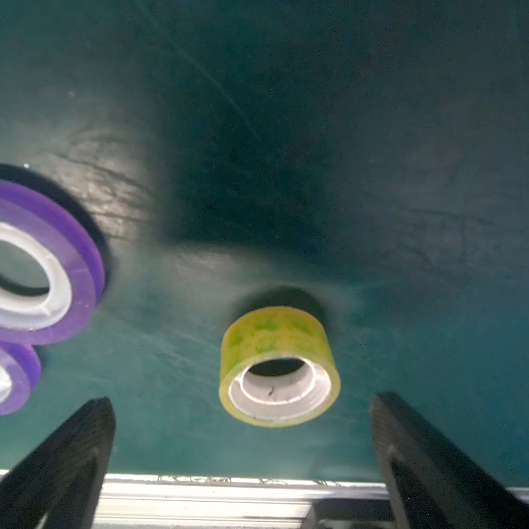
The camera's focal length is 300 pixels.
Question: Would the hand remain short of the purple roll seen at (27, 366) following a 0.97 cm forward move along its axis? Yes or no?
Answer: yes

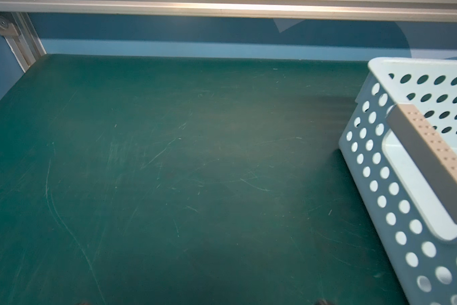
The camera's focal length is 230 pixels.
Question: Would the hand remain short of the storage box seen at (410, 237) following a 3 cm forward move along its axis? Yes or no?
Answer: yes

